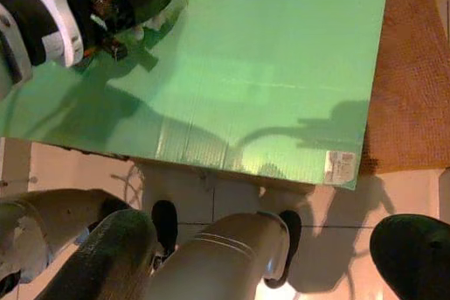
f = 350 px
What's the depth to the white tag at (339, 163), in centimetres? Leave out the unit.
30.9
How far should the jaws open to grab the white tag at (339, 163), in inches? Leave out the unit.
1.0
